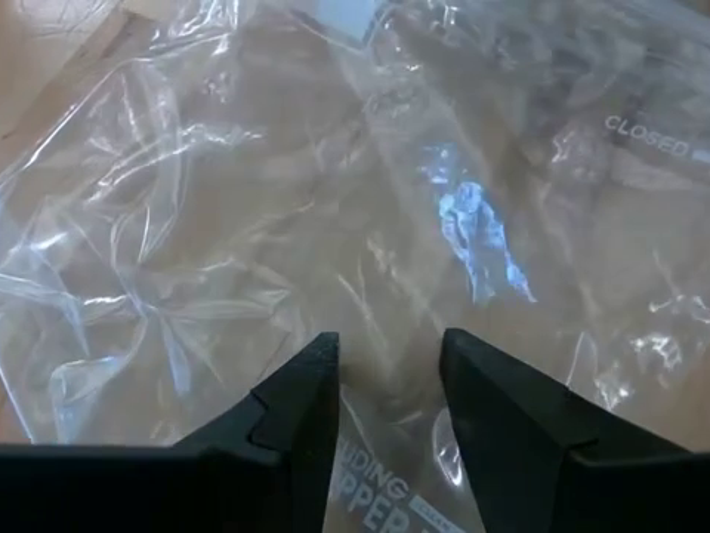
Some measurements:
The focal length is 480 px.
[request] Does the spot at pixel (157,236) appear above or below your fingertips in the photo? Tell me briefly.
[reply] In the photo, the spot at pixel (157,236) is above the fingertips.
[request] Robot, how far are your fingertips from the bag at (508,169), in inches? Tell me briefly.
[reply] Distance is 2.3 inches.
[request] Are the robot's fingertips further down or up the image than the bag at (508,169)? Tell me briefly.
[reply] The robot's fingertips are further down in the image.
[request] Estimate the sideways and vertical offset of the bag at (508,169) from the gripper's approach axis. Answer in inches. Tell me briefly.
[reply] Move 1.3 inches right and 1.5 inches up.
